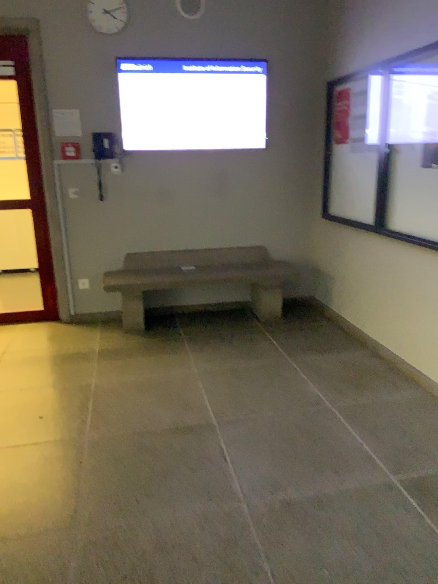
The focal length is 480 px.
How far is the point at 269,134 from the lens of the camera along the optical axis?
4336 mm

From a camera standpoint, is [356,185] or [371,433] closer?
[371,433]

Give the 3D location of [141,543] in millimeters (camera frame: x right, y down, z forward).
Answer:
(-293, 983, 1850)

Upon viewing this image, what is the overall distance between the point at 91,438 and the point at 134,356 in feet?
3.62

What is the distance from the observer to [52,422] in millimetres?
2725

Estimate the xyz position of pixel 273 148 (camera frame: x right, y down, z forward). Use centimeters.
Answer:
(50, -124, 439)

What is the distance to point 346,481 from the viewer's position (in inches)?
85.6

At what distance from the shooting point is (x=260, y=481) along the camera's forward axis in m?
2.19

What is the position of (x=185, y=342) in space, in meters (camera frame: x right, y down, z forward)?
(-0.27, 0.45, 3.87)

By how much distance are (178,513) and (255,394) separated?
1107 mm

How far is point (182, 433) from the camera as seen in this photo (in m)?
2.59

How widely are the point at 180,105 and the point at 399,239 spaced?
6.97 ft

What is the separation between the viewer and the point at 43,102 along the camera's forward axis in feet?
12.9

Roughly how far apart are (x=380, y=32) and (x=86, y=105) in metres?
2.32

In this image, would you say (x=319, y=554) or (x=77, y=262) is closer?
(x=319, y=554)

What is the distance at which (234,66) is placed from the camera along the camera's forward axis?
13.5ft

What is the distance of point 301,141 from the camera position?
4.43 m

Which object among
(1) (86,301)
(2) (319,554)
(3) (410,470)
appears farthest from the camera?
(1) (86,301)

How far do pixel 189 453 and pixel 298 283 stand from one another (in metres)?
2.64

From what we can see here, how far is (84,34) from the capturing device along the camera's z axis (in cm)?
388

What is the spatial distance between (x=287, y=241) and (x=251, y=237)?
0.37 m

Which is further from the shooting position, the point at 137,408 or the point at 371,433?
the point at 137,408

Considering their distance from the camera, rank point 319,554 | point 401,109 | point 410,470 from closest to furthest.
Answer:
point 319,554, point 410,470, point 401,109
